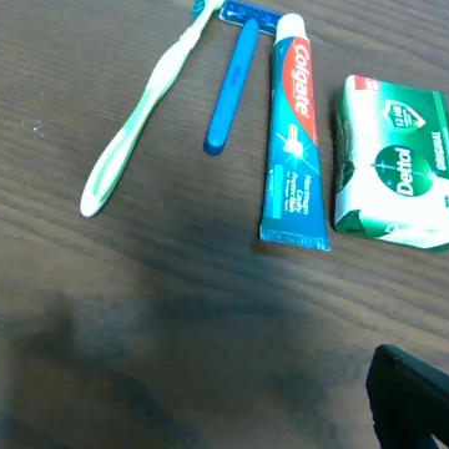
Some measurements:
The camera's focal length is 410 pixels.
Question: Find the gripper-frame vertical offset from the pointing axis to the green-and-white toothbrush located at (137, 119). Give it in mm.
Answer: up by 30 mm

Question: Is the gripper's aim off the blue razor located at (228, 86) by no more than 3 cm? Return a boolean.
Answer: false

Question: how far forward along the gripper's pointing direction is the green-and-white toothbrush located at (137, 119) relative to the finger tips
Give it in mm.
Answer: 139 mm

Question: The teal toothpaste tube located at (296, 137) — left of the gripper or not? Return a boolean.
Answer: false

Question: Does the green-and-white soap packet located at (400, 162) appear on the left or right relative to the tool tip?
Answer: right

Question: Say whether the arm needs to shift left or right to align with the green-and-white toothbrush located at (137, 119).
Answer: left

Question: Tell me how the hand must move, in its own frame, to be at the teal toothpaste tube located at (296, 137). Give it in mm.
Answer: right by 65 mm, up by 23 mm and forward by 130 mm

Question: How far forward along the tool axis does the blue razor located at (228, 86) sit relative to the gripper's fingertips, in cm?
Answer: 16.5 cm

